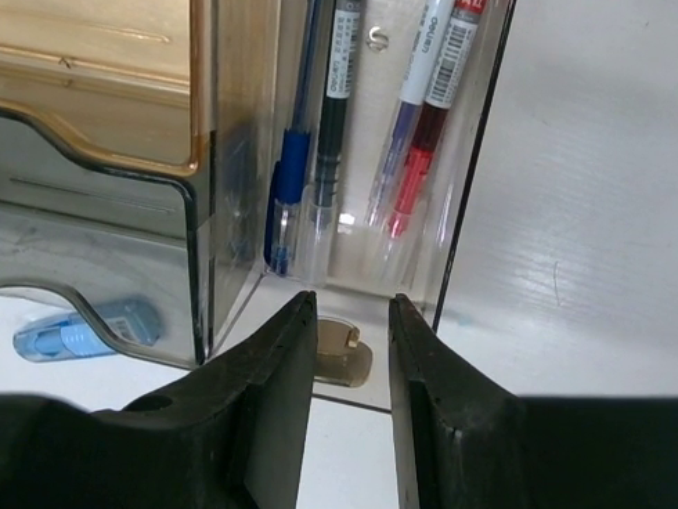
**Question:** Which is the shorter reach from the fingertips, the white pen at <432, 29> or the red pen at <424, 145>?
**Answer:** red pen

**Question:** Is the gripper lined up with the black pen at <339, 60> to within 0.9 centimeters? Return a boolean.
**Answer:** false

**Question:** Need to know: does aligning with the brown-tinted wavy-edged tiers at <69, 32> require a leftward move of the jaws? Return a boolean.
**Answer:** true

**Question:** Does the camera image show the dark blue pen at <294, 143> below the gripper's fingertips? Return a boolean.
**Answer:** false

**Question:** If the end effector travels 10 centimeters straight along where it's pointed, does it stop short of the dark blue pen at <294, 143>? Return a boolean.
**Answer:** false

